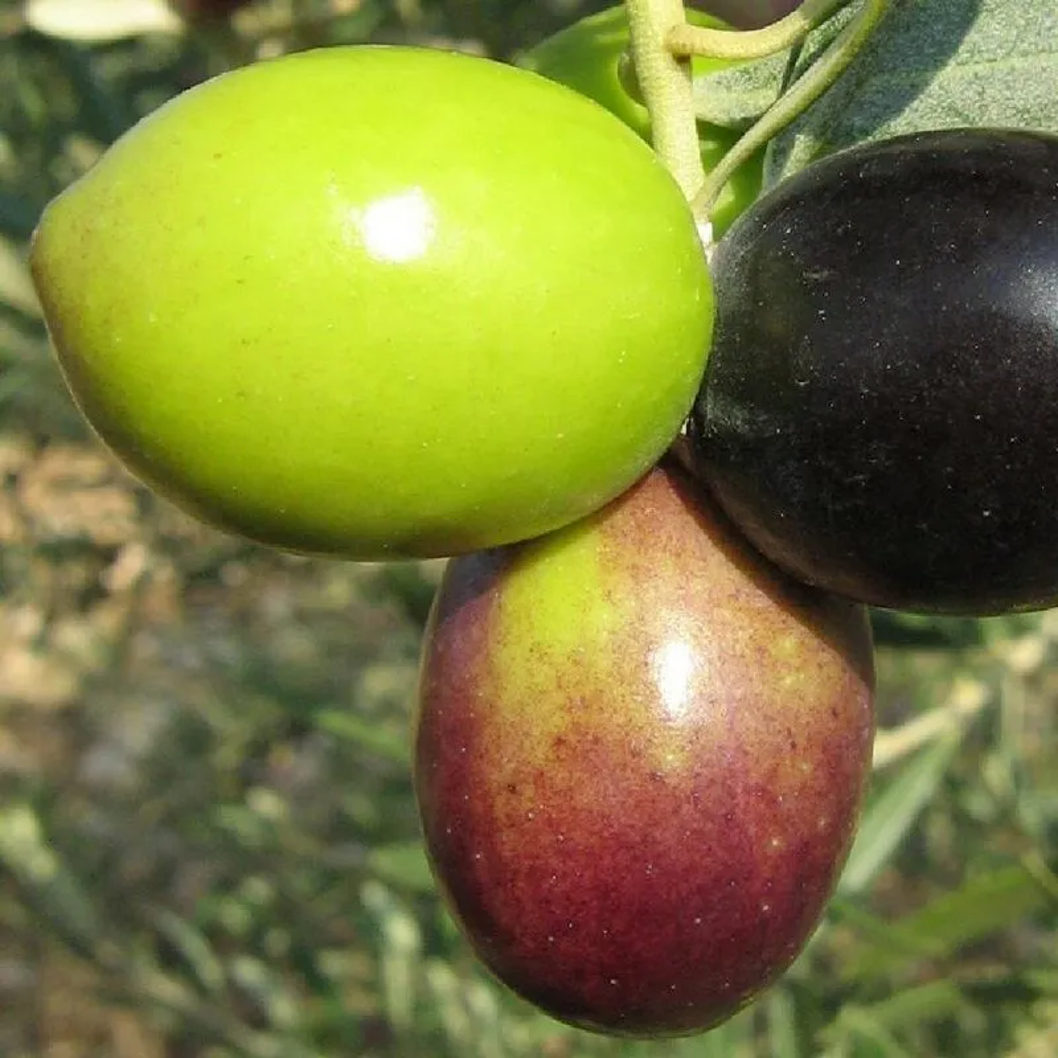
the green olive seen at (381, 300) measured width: 1.9 centimeters
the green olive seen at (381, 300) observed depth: 8.6 centimeters
